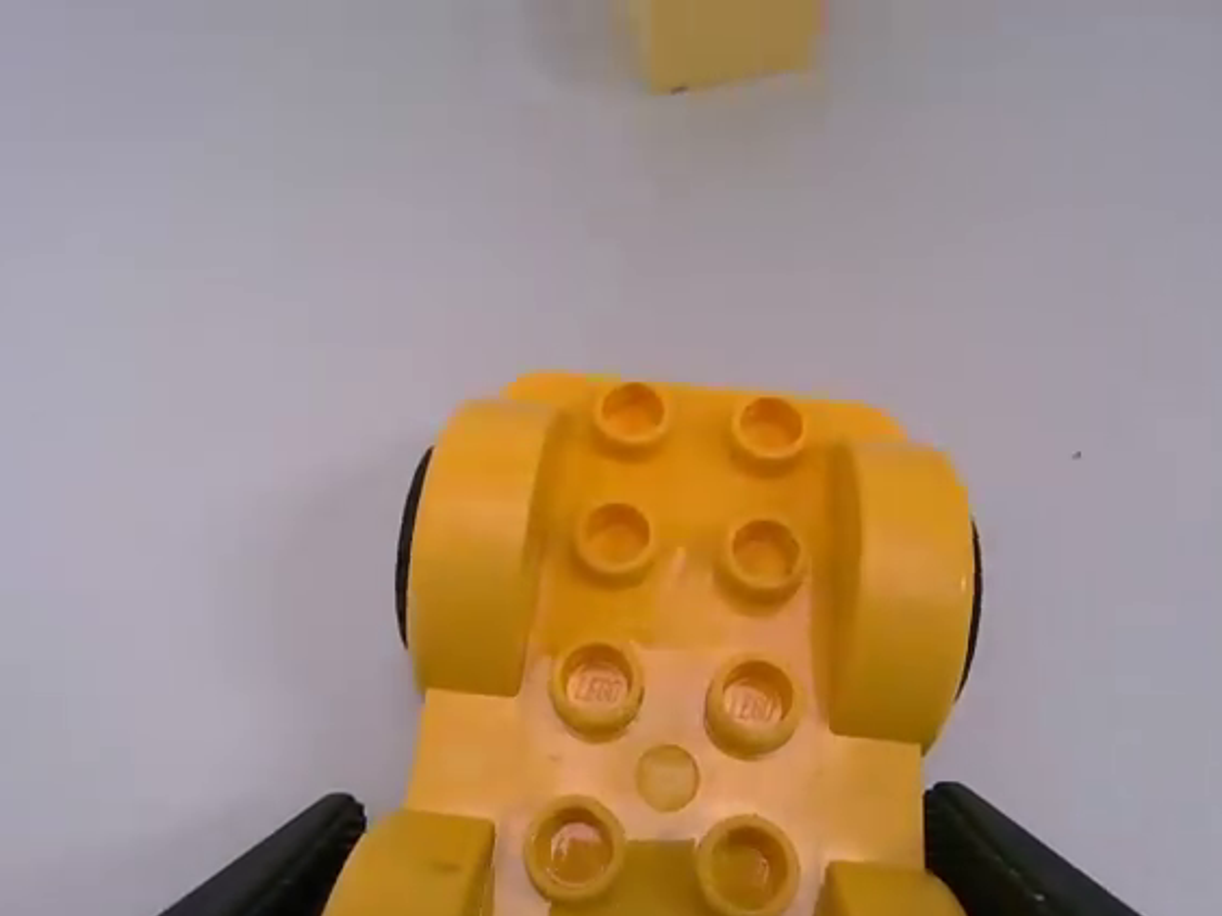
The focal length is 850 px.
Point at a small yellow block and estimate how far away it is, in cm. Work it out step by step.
Location: (695, 42)
Edge pixels: (639, 46), (815, 46)
Size in pixels = 815 - 639 = 176 px
Real size: about 3.4 cm
Depth = focal length * real size / size in pixels = 850 * 3.4 / 176 = 16.4 cm
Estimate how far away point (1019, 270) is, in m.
0.138
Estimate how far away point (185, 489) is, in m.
0.121
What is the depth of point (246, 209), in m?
0.146
